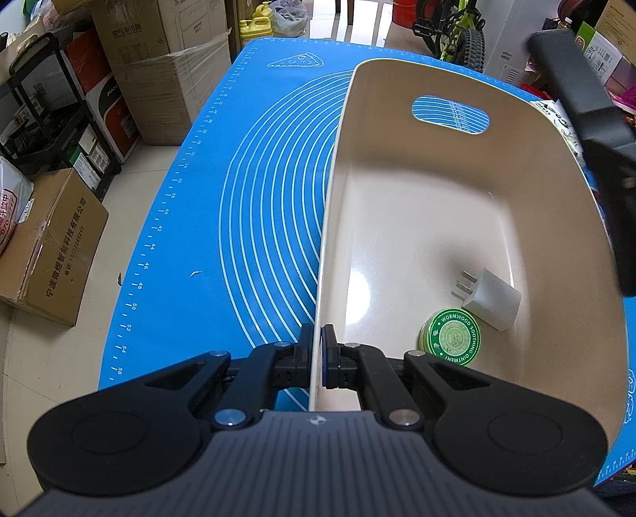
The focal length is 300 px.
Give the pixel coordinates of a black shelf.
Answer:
(59,119)

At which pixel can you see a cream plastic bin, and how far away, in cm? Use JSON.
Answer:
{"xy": [456, 167], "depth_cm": 28.3}

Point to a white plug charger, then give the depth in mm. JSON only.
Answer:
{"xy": [493, 298], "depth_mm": 213}

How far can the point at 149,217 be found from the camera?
261mm

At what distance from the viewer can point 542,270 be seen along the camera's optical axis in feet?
0.707

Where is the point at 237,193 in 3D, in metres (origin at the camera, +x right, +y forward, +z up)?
(-0.080, 0.278, 0.065)

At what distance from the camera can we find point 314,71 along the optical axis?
379 mm

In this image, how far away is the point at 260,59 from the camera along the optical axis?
0.393 metres

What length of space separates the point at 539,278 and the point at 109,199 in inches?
43.95

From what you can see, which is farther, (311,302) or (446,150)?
(446,150)

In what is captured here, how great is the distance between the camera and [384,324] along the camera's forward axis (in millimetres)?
227

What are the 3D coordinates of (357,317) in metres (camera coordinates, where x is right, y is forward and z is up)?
(0.030, 0.228, -0.045)

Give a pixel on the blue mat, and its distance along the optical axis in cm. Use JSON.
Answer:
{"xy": [247, 198], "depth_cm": 27.5}

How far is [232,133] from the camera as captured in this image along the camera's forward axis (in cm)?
31.3

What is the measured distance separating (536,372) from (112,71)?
1.144 metres

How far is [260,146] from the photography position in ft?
1.002

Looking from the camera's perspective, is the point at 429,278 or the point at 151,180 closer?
the point at 429,278

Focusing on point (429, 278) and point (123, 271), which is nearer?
point (429, 278)

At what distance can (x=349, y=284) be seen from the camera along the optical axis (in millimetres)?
239

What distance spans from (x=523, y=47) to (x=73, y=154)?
182.2 cm

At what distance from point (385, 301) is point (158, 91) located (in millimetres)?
900

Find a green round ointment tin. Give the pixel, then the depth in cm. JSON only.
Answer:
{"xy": [450, 337], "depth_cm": 20.5}
